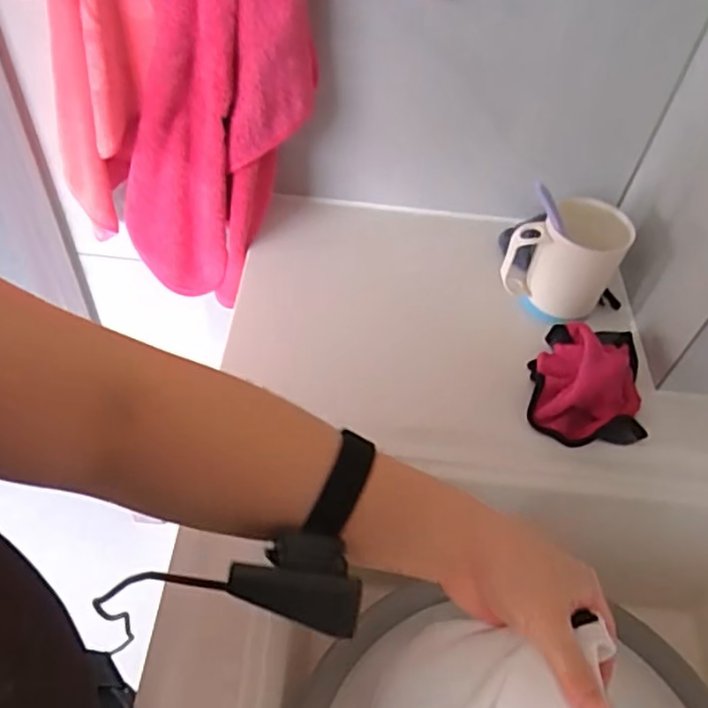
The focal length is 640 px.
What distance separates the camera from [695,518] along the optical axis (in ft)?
1.885

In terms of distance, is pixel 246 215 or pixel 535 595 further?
pixel 246 215

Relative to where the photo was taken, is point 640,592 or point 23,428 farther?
point 640,592

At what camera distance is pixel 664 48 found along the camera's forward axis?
0.607 m

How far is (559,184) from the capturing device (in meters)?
0.721

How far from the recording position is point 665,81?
62.7 centimetres

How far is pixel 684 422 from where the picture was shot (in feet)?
1.927

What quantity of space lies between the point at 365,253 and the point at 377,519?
40.1cm

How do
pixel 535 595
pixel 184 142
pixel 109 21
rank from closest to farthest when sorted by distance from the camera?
pixel 535 595, pixel 109 21, pixel 184 142

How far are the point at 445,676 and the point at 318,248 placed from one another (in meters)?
0.434

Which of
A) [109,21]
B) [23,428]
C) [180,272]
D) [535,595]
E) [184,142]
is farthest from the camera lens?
[180,272]

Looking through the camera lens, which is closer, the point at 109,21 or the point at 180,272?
the point at 109,21

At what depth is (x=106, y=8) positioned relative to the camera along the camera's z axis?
0.556m

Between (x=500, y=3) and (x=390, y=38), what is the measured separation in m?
0.103

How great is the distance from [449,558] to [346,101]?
506mm

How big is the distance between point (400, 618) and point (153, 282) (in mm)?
577

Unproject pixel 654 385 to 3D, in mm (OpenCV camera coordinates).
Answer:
(284, 30, 607)

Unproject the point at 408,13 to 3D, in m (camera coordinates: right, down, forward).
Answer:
(0.049, -0.307, 0.580)

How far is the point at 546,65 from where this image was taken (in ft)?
2.086

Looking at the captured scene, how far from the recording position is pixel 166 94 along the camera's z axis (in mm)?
610

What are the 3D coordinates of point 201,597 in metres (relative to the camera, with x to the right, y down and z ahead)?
(-0.111, 0.177, 0.469)

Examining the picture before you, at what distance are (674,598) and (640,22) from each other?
58.1 cm

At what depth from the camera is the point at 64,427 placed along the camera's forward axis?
11.84 inches
